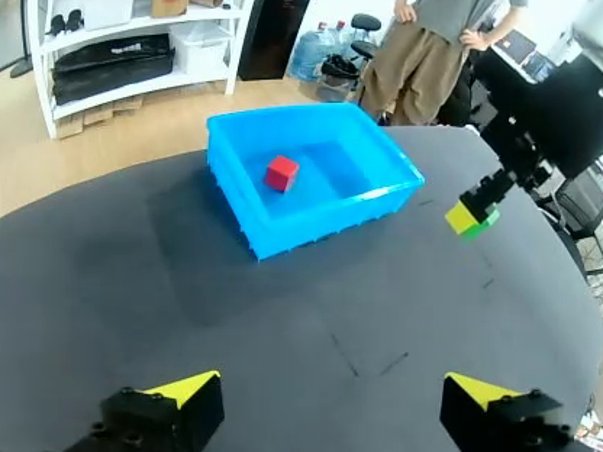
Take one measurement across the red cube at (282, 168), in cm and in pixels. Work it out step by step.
Real size ≈ 4.4 cm
Edge pixels: (275, 191), (286, 156)
Size in pixels = sqrt((286 - 275)^2 + (191 - 156)^2) = 37 px
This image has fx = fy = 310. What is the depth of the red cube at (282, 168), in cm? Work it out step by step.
Depth = focal length * real size / size in pixels = 310 * 4.4 / 37 = 36.9 cm
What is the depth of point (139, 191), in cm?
30.1
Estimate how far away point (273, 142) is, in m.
0.38
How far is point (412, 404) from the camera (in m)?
0.29
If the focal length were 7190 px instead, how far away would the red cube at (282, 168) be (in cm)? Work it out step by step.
Depth = focal length * real size / size in pixels = 7190 * 4.4 / 37 = 855.0 cm
